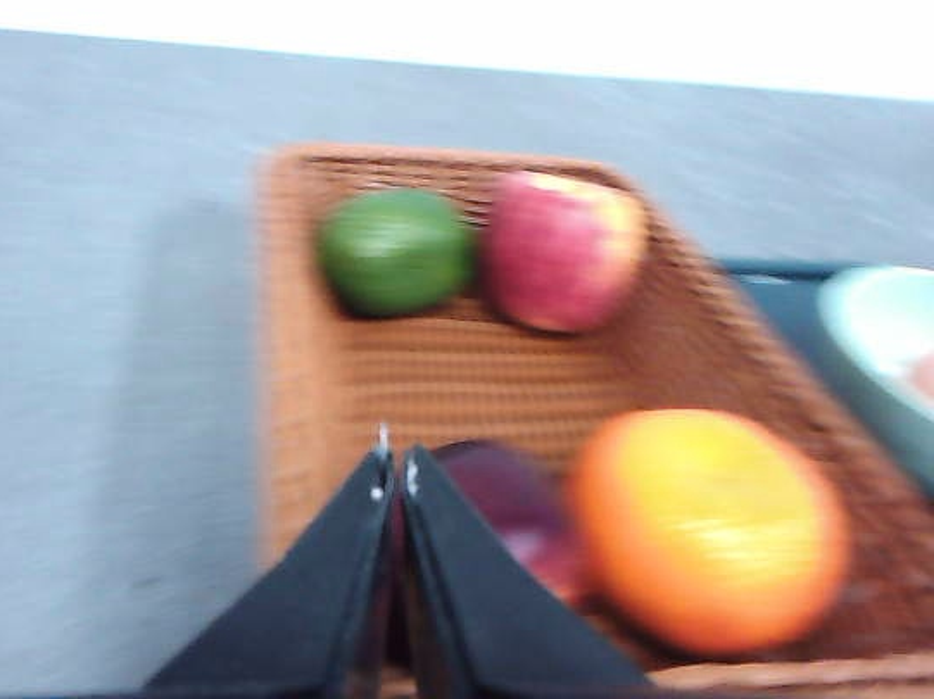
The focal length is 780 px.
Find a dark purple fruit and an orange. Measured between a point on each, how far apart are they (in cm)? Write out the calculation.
Dark purple fruit: at (510, 508), depth ≈ 21.1 cm
Orange: at (705, 527), depth ≈ 22.0 cm
Offset across the image ≈ 5.6 cm
Depth offset = 22.0 - 21.1 = 0.9 cm
Distance = √(offset across the image² + depth offset²) = √(5.6² + 0.9²) = 5.7 cm
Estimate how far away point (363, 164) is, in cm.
40.2
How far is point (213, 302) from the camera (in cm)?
38.6
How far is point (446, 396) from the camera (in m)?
0.334
